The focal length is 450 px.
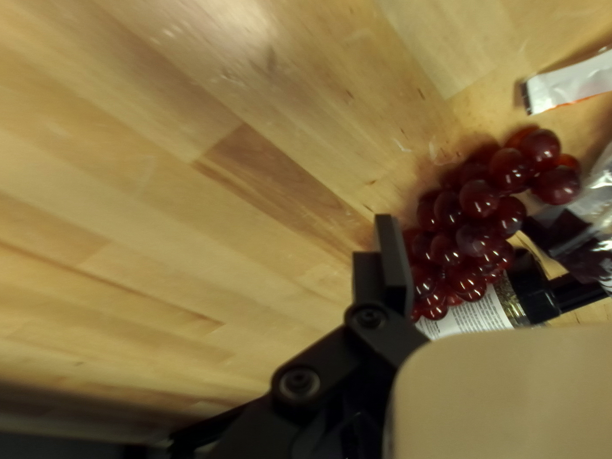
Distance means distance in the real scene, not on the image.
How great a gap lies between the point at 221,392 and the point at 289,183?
29.5 cm

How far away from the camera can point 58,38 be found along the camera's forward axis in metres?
0.160

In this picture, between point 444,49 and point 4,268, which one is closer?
point 444,49

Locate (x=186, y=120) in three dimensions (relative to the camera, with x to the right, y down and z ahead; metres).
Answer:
(-0.048, -0.045, 0.189)

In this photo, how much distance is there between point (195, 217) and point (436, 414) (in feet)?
0.625

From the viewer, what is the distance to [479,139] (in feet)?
0.687

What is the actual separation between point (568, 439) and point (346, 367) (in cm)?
4.7

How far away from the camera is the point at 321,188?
0.227m

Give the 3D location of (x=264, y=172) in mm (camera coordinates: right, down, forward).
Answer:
(-19, -27, 215)

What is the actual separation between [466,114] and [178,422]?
0.452 m

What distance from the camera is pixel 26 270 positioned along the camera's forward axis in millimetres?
259

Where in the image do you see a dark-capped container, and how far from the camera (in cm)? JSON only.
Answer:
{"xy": [469, 316], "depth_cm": 27.8}

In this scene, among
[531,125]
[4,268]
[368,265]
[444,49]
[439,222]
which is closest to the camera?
[368,265]

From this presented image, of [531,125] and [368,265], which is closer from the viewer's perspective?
[368,265]

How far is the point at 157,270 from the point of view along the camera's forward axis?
27.1 cm

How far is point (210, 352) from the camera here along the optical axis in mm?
366

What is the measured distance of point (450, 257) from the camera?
222 mm

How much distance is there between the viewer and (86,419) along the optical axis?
461mm
